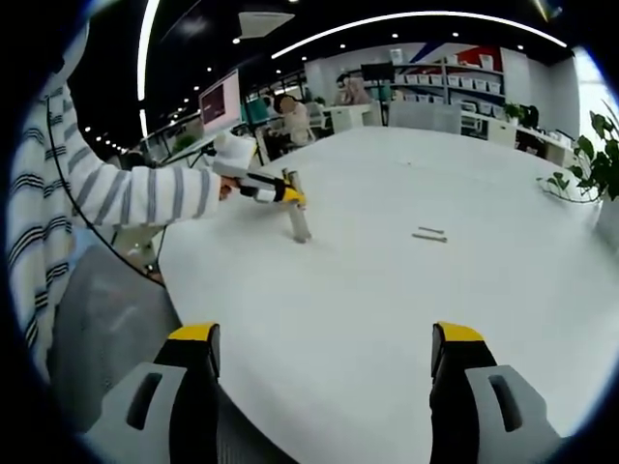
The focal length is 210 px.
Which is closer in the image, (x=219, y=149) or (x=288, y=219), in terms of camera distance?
(x=219, y=149)

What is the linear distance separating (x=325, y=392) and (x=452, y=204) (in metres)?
0.349

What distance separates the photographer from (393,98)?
3833 mm

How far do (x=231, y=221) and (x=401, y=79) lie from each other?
5578mm

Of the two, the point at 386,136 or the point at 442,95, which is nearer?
the point at 386,136

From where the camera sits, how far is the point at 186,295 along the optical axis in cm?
25.5

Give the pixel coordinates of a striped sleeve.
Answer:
(127, 193)

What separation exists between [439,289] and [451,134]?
3.110 ft

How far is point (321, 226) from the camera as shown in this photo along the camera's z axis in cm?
32.9

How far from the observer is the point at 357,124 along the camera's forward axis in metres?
3.180

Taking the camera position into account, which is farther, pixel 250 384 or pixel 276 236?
pixel 276 236

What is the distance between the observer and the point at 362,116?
3335 millimetres

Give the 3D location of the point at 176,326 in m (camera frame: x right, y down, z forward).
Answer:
(-0.206, 0.130, 0.220)

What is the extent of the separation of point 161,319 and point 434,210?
1.522 feet

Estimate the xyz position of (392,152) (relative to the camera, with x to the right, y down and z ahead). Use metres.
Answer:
(0.232, -0.268, 0.591)

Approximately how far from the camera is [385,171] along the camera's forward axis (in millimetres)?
470

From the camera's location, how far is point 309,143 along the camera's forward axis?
7.917 ft

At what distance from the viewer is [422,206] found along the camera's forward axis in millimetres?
324
